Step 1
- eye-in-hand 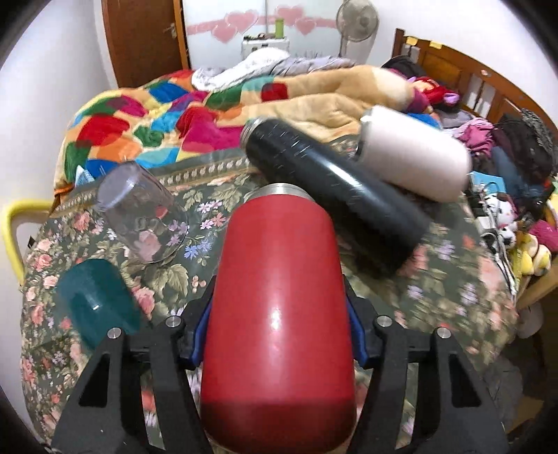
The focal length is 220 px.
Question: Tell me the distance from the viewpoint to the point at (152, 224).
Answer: 0.166 m.

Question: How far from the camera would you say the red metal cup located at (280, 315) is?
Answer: I'd estimate 0.069 m.

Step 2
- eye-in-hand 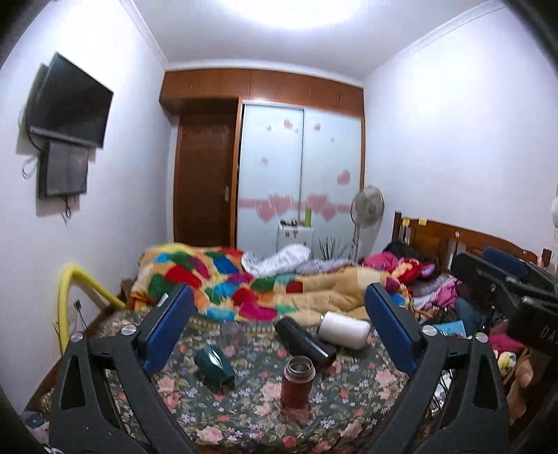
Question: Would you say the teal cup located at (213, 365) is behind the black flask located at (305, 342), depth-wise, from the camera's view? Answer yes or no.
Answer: No.

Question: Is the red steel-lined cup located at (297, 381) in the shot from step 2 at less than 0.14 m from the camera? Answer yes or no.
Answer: No.

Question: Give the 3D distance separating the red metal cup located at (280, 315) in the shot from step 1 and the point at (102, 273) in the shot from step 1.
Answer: About 0.150 m, straight-line.

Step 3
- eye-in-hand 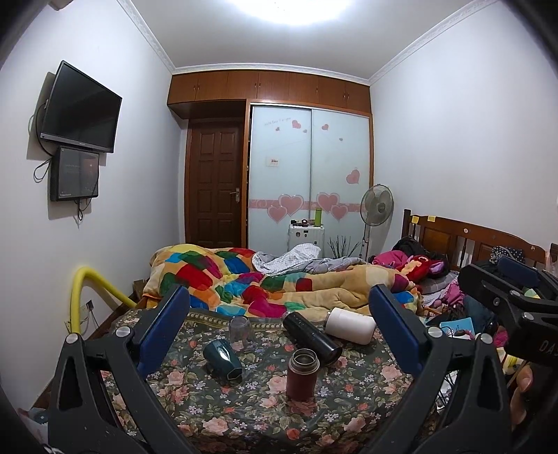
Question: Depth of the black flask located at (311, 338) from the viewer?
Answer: Roughly 0.480 m from the viewpoint.

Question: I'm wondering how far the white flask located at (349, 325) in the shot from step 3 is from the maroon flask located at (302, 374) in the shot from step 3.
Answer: I'd say 0.240 m.

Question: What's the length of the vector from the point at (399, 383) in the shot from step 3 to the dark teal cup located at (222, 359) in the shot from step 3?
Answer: roughly 0.418 m

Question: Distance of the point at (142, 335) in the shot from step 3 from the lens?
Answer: About 0.071 m.

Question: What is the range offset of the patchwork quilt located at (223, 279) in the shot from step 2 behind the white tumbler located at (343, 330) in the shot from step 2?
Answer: Roughly 0.596 m farther from the camera.

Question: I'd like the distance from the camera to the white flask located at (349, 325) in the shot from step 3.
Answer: That's 0.505 m.

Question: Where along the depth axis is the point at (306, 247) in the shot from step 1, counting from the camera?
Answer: 0.089 m.

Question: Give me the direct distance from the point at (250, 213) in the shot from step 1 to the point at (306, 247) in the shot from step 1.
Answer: Straight line: 0.033 m.

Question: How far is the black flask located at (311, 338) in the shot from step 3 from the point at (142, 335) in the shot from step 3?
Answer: 0.491 m or so.

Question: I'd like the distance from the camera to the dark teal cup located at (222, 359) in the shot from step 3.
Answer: Close to 0.392 m.

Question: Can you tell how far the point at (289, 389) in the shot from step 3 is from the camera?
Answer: It's 0.340 m away.

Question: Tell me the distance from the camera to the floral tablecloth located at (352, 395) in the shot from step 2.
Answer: About 0.343 m.

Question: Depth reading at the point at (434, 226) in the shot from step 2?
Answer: I'd estimate 1.282 m.

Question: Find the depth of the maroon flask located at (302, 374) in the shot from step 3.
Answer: Close to 0.314 m.

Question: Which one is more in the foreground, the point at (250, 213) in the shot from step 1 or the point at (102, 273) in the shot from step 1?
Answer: The point at (250, 213) in the shot from step 1, it seems.

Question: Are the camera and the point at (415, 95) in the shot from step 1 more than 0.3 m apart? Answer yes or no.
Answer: Yes.

